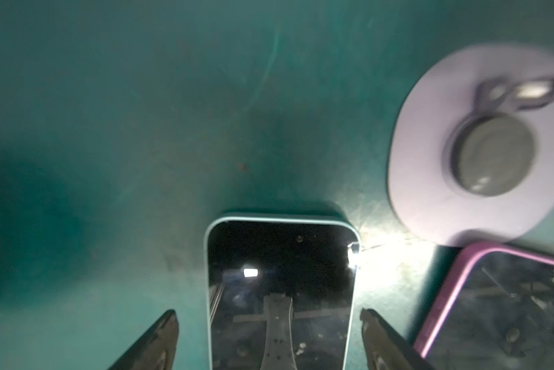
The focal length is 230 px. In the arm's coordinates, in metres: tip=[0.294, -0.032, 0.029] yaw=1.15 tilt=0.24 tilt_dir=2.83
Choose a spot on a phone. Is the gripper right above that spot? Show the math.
Phone: pixel (280, 298)
Where the gripper would land: (267, 291)
Error right in the picture: about 0.007 m
Error up in the picture: about -0.003 m
Picture right, in the arm's axes = (cos(yaw), sin(yaw)) = (cos(1.15), sin(1.15)) = (0.408, 0.913)
Picture up, in the arm's axes = (-sin(yaw), cos(yaw)) = (-0.913, 0.408)
Move = error right * picture right + error up * picture up = 0.007 * (0.408, 0.913) + (-0.003) * (-0.913, 0.408) = (0.006, 0.005) m
New position = tip + move = (0.294, -0.032) + (0.006, 0.005) = (0.300, -0.027) m
Length of the move = sqrt(0.006^2 + 0.005^2) = 0.008 m
Lined up (within 0.02 m)? 0.008 < 0.02, so yes
